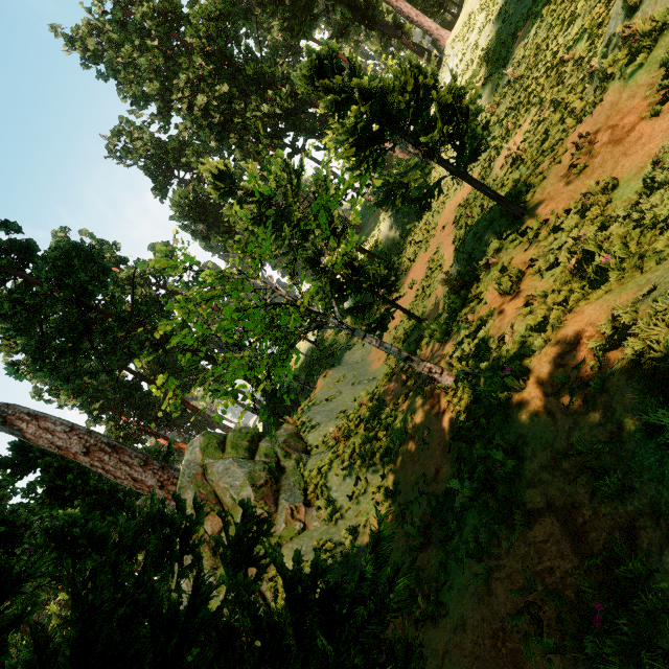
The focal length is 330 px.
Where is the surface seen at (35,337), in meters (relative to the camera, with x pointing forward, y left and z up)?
(21.03, 18.83, -0.16)

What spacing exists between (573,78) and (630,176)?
7145 millimetres

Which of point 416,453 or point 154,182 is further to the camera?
point 154,182

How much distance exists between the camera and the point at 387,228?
31.2m

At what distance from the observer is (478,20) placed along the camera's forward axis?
25.7 m

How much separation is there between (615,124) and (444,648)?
31.7ft

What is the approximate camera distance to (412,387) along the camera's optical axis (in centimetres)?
1078

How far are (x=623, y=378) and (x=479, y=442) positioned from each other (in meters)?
2.60

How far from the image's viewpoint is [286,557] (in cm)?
918

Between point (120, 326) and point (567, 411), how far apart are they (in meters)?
25.7

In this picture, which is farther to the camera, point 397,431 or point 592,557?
point 397,431

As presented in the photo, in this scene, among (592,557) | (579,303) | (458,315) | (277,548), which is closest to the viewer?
(277,548)

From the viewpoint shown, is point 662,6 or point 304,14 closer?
point 662,6

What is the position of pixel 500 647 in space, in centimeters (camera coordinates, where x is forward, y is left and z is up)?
(390, -193, -365)

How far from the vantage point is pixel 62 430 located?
48.8 feet

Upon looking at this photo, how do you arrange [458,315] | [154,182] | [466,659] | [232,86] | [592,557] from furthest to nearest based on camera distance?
[154,182] → [232,86] → [458,315] → [466,659] → [592,557]

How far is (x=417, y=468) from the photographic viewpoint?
328 inches

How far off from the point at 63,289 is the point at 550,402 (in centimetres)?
2695

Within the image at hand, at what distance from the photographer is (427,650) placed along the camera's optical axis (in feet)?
16.0

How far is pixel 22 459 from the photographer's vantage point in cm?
2022

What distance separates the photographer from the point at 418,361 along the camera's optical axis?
27.0 ft

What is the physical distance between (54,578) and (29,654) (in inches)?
47.7

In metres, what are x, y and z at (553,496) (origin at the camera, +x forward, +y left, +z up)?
(4.14, -2.71, -2.00)
